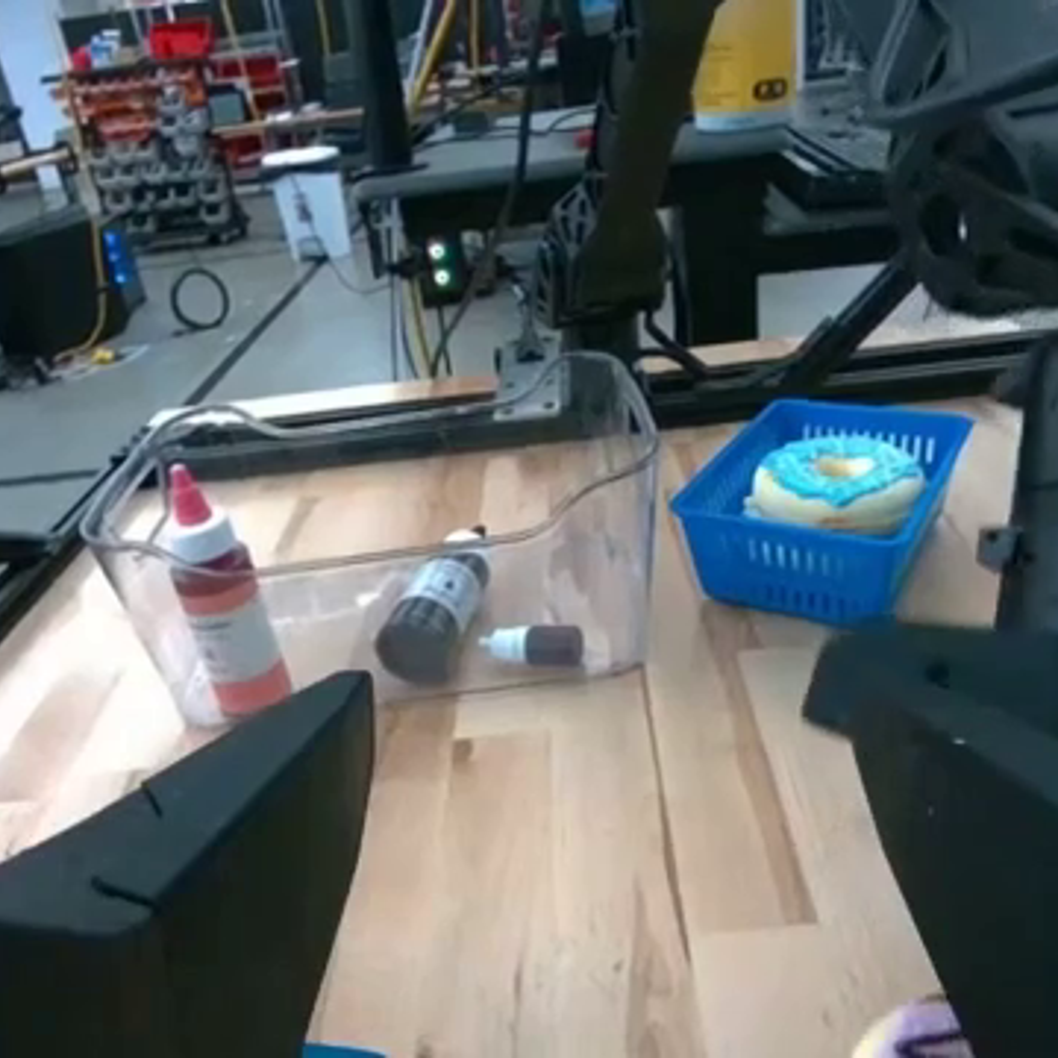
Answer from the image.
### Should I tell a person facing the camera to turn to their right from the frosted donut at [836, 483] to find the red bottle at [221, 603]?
yes

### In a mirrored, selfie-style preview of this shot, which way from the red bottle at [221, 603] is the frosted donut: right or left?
left

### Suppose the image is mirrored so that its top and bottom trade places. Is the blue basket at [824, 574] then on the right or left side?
right

